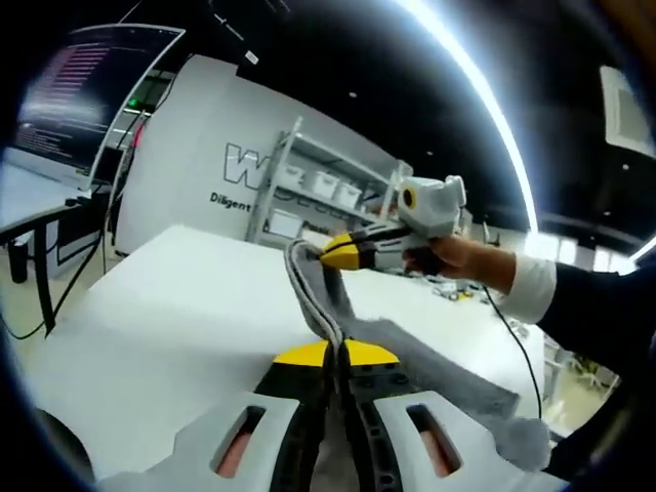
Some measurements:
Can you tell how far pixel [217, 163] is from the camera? 221 centimeters.
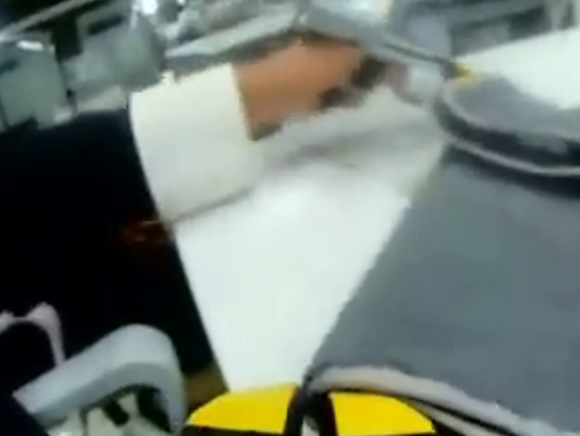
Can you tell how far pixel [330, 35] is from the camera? 31 centimeters.
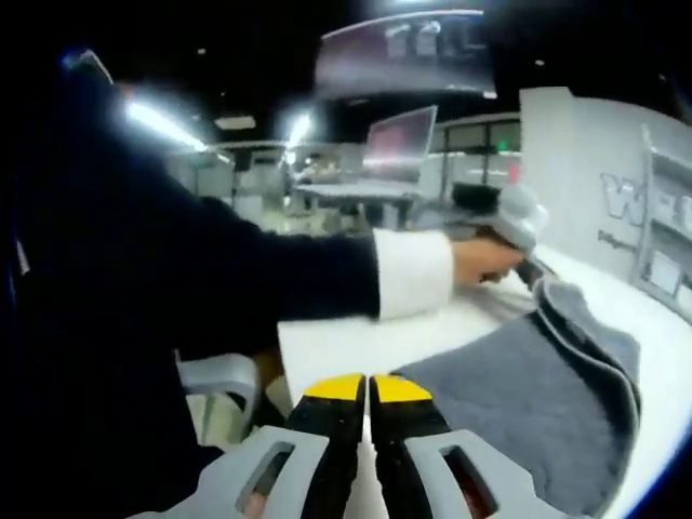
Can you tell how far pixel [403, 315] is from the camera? 25 centimeters.
